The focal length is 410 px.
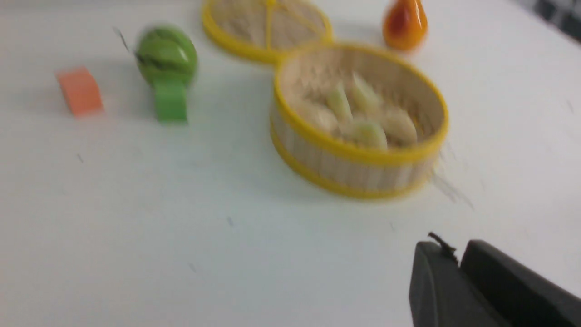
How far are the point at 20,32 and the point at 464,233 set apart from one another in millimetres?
668

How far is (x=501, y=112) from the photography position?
657 millimetres

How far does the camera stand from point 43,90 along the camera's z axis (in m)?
0.523

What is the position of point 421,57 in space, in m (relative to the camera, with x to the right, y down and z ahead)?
(0.232, -0.201, 0.745)

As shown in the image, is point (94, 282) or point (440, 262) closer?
point (440, 262)

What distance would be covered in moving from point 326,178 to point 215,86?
0.228 m

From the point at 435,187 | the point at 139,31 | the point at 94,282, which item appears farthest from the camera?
the point at 139,31

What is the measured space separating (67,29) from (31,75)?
125mm

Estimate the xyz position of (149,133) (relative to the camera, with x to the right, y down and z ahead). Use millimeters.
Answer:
(-175, -42, 498)

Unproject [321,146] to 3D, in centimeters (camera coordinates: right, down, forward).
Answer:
(3.1, -2.4, 45.1)

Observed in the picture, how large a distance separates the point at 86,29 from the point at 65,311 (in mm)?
467

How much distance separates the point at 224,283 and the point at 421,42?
0.557 metres

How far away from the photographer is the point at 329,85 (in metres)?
0.581

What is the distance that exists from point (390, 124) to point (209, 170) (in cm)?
23.2

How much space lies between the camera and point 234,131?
20.66 inches

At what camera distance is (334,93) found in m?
0.555

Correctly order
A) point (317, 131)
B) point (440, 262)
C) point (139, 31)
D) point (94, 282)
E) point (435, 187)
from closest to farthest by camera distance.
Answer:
point (440, 262)
point (94, 282)
point (317, 131)
point (435, 187)
point (139, 31)

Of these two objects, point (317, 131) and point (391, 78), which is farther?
point (391, 78)

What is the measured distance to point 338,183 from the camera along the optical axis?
0.472 m

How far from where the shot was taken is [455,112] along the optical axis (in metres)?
0.636

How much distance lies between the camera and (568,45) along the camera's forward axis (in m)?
0.899

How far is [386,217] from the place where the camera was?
460 mm

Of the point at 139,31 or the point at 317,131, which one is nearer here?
the point at 317,131
